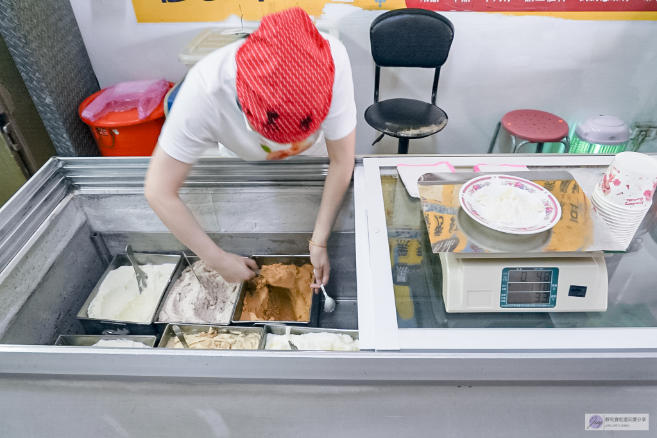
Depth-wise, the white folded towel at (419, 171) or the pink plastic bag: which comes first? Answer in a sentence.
The white folded towel at (419, 171) and the pink plastic bag differ in depth, and the closer of them is the white folded towel.

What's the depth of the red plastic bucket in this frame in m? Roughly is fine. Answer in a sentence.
From the viewpoint of this photo, the red plastic bucket is 1.8 m away.

